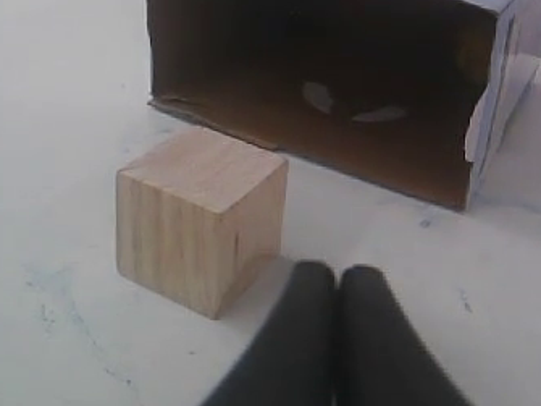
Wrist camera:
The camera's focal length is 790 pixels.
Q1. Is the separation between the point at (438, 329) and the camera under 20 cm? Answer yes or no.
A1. No.

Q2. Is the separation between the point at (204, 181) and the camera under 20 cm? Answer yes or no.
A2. No.

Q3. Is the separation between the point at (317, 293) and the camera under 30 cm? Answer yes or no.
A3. Yes.

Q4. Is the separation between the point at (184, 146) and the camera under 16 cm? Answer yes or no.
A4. No.

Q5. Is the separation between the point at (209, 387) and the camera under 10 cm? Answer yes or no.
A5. No.

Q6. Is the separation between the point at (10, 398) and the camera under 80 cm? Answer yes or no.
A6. Yes.

